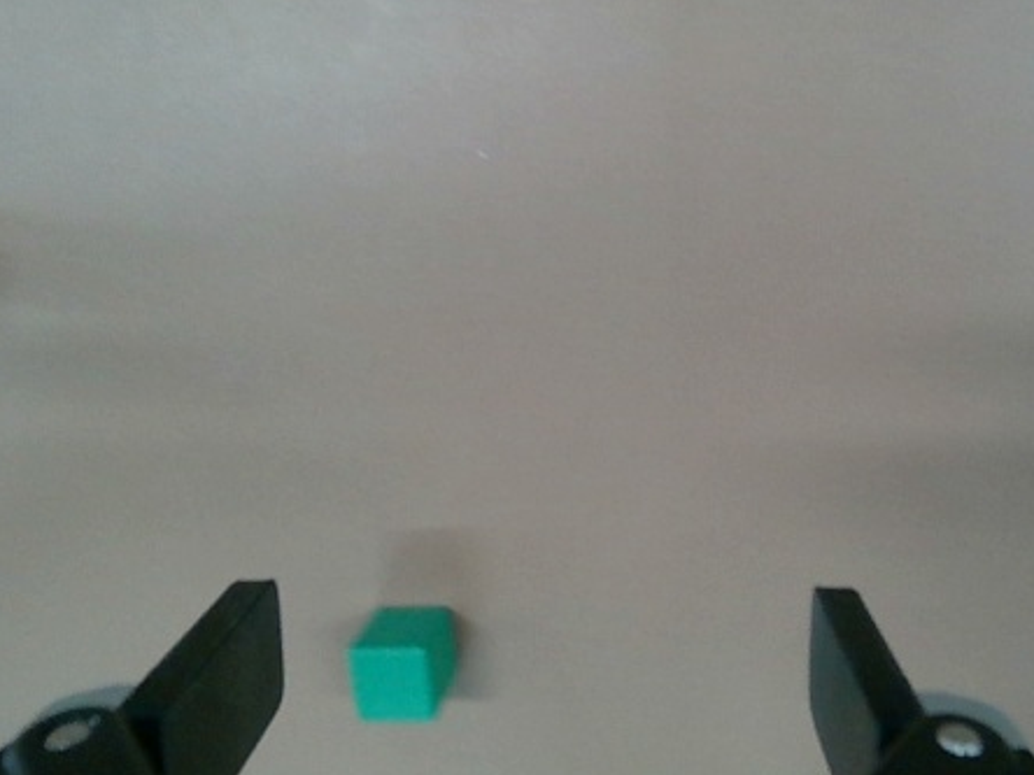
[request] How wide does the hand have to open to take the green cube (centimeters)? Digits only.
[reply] 6.4
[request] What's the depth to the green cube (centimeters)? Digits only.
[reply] 53.9
